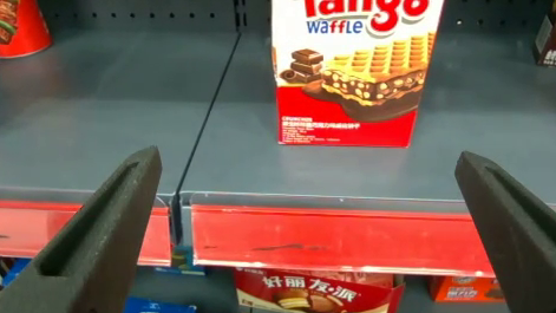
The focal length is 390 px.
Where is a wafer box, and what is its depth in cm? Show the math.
Pixel: (355, 49)
Opposite edges: (272, 53), (432, 53)
Apparent span = 432 − 272 = 160 px
Actual span ≈ 10.3 cm
Distance from the camera = focal length × actual span ÷ apparent span = 390 × 10.3 ÷ 160 = 25.1 cm
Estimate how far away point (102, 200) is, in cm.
9.3
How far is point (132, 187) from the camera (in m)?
0.10
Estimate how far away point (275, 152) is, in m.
0.29
